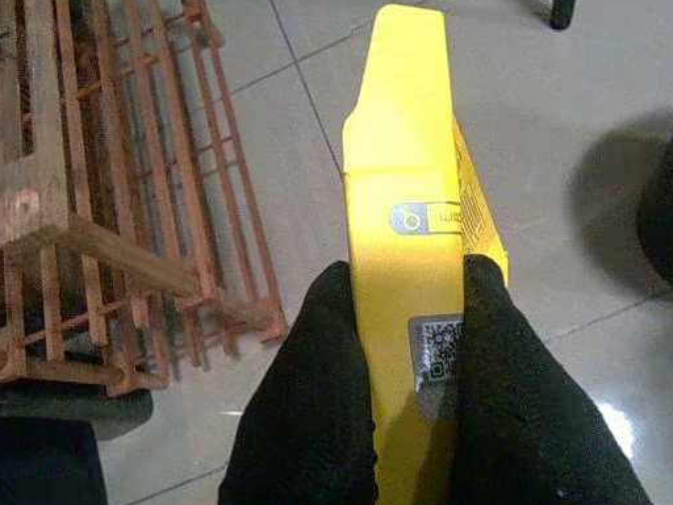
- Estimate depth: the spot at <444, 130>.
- Looking through the camera, the spot at <444, 130> is about 0.092 m away.
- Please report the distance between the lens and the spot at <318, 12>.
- From the lens, the spot at <318, 12> is about 0.902 m away.
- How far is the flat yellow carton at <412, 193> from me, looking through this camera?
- The flat yellow carton at <412, 193> lies at roughly 0.087 m from the camera.
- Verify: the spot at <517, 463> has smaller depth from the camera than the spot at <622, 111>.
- Yes.
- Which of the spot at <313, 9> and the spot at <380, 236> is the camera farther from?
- Of the pair the spot at <313, 9> and the spot at <380, 236>, the one farther out is the spot at <313, 9>.
